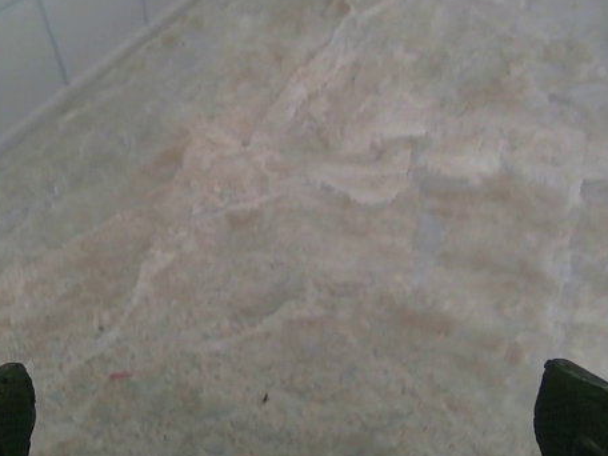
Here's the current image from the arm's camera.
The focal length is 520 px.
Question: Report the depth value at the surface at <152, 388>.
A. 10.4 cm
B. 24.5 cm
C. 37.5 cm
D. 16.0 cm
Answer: D. 16.0 cm

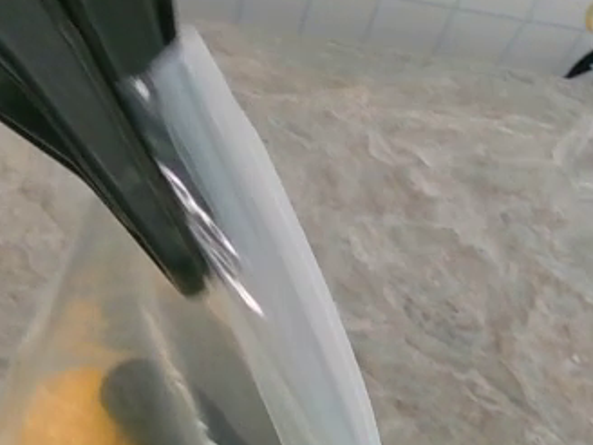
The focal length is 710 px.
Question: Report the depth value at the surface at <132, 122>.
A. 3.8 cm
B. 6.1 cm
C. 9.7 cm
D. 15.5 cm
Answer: C. 9.7 cm

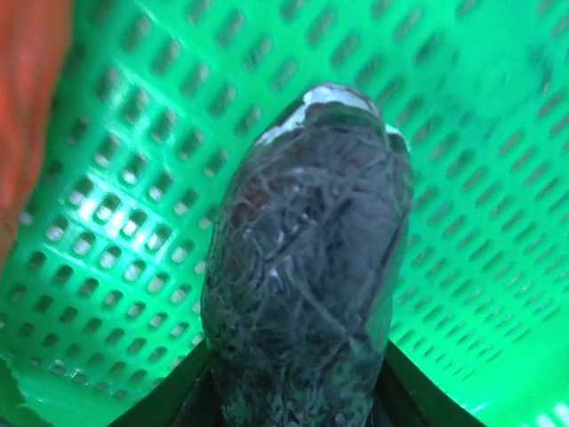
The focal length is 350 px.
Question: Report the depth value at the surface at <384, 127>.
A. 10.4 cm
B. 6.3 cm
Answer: B. 6.3 cm

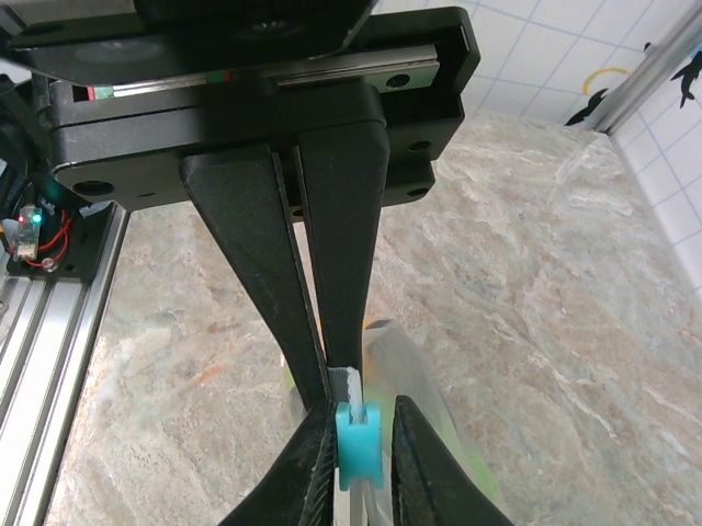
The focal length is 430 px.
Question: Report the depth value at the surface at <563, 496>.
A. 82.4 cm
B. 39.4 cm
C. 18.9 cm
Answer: B. 39.4 cm

